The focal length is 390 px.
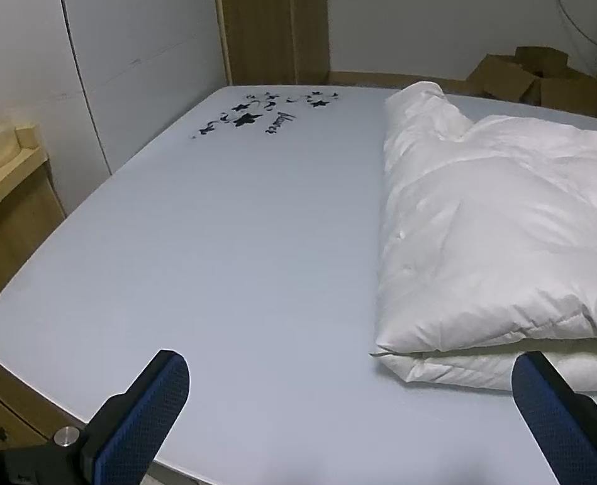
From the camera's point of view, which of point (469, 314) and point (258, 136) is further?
point (258, 136)

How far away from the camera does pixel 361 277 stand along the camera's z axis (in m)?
0.334

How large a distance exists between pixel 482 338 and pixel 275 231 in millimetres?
243

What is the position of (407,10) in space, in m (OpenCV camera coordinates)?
(0.510, -1.164, 1.646)

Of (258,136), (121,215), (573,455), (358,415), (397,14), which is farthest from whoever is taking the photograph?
(397,14)

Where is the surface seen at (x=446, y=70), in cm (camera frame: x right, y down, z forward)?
(73.6, -88.7, 175.7)

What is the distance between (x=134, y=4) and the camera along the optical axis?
56.6cm

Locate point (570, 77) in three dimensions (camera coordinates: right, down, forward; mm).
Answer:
(1161, -739, 1289)

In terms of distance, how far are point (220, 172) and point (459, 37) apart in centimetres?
170.6

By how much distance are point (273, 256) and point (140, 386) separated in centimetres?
28.4

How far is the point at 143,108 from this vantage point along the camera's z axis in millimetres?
664

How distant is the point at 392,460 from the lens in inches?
8.04

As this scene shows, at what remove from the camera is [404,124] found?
43.2 centimetres

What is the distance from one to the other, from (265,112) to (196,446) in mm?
574

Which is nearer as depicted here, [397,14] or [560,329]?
[560,329]

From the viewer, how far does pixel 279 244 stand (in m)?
0.381

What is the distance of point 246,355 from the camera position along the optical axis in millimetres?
283

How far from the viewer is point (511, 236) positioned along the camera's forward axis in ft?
0.741

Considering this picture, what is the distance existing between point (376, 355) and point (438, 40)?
1914 mm

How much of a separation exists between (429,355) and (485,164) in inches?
6.81

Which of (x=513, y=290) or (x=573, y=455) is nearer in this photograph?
(x=573, y=455)

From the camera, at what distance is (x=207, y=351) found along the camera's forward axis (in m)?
0.290

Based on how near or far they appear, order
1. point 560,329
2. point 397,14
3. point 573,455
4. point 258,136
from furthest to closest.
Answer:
1. point 397,14
2. point 258,136
3. point 560,329
4. point 573,455
